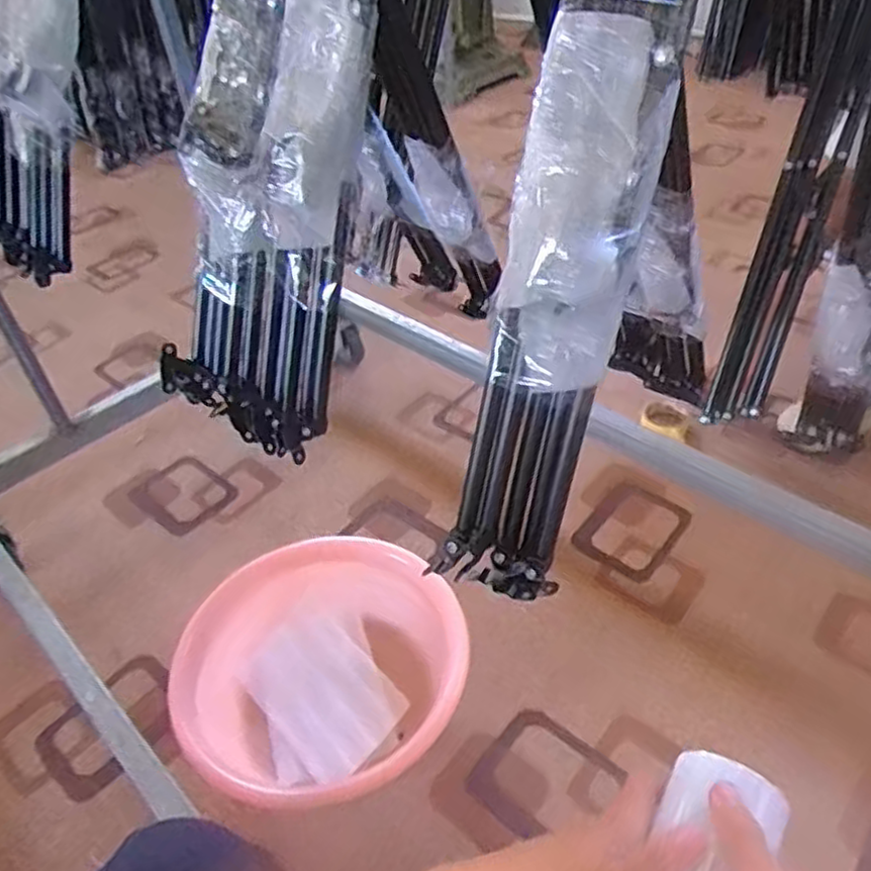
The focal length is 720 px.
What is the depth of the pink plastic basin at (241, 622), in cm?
94.5
